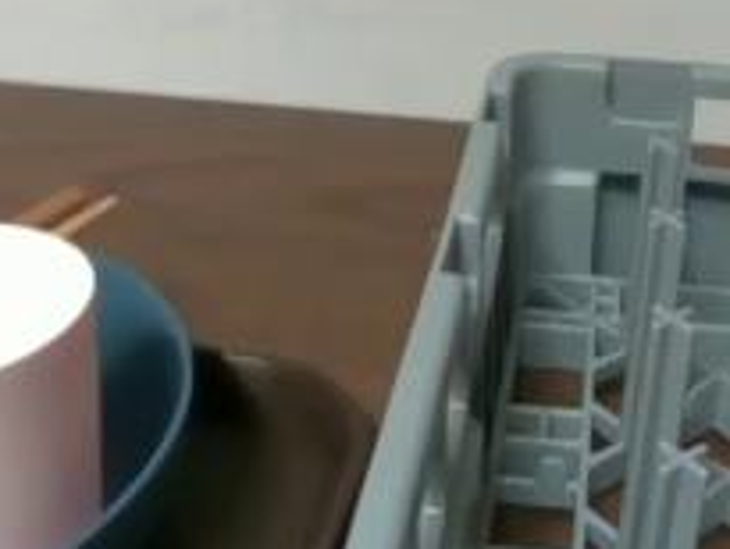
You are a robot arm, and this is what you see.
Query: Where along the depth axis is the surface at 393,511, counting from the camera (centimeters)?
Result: around 20.0 cm
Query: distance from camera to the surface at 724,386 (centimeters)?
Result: around 36.9 cm
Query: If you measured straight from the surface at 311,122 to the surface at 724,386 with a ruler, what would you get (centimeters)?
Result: around 30.4 cm
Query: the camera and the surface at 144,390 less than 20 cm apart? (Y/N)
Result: N
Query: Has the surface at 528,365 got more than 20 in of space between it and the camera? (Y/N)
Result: N
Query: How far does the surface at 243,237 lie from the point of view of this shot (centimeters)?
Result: around 50.4 cm
